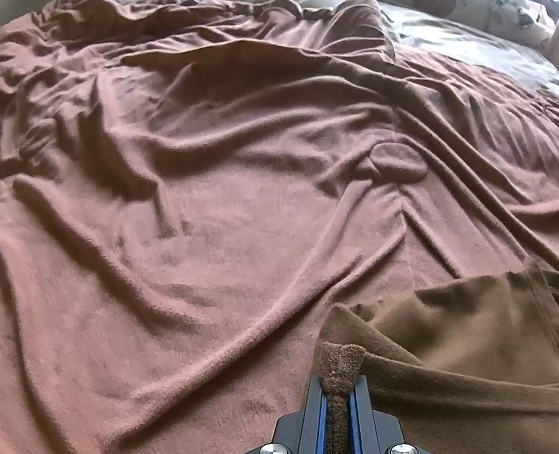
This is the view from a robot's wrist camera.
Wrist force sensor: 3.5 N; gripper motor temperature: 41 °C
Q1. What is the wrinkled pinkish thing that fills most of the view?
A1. It is a soft pinkish blanket or bed cover.

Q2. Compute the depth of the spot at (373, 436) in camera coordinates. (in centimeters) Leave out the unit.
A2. 7.3

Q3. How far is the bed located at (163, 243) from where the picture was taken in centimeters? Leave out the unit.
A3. 22.5

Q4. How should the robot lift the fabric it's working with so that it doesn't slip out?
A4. Keep a firm pinch and lift slowly

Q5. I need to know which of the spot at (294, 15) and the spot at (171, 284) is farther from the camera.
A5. spot at (294, 15)

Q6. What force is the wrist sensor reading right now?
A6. 3.5 N

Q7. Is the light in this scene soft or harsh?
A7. Fairly soft

